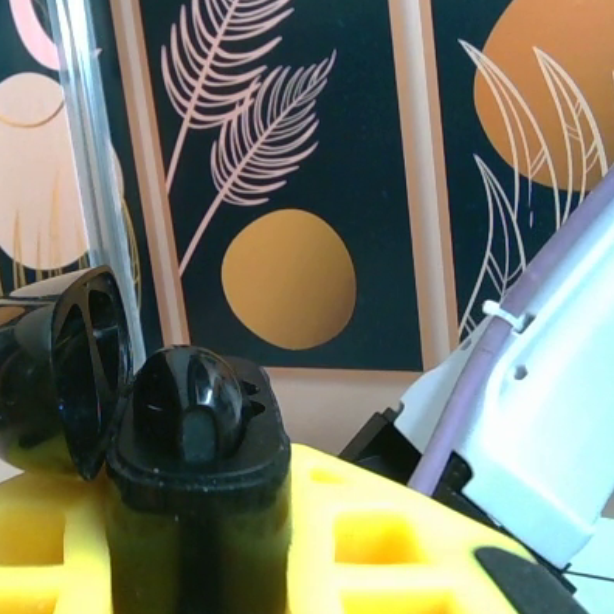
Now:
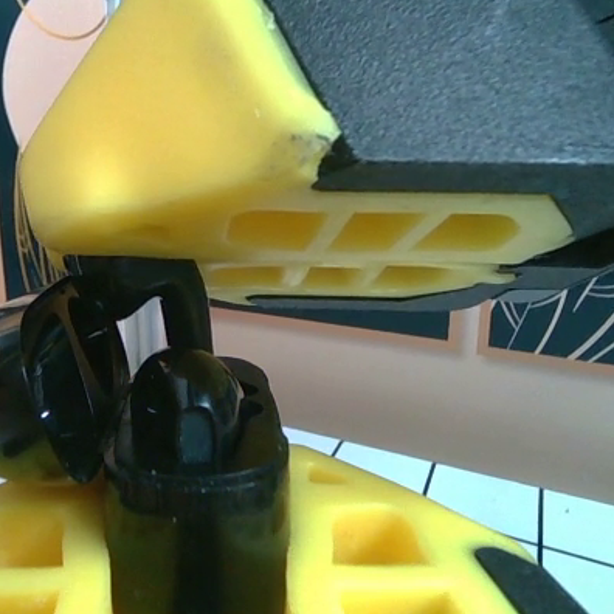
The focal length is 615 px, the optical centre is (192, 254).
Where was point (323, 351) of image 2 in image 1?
[307, 396]
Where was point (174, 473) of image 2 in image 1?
on the gripper
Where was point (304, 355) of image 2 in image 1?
[290, 402]
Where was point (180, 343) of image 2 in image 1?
moved
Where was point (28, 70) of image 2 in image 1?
out of view
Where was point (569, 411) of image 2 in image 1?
hidden
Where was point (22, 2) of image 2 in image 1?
out of view
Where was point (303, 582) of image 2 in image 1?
on the gripper
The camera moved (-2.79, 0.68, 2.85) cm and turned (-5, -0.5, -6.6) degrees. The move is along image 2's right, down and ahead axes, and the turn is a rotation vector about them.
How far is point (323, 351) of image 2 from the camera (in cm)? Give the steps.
In image 1: (307, 396)
Lens distortion: small
Without the rotation = (307, 396) rotated by (5, 0.5, 6.6) degrees = (297, 353)
Shift in x = 297 - 323 = -26 px
Pixels from centre = 297 - 192 = 105 px
Depth = (focal length · move right - pixels from centre · move ahead) / shift = (615 · (-2.79) - 105 · 2.85) / (-26) = (-1715.85 - 299.25) / (-26) = -2015.1 / (-26) = 77.5 cm
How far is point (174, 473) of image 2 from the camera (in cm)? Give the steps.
In image 1: it moves with the camera, so can't triangulate
Depth by eye ≈ 6.0 cm
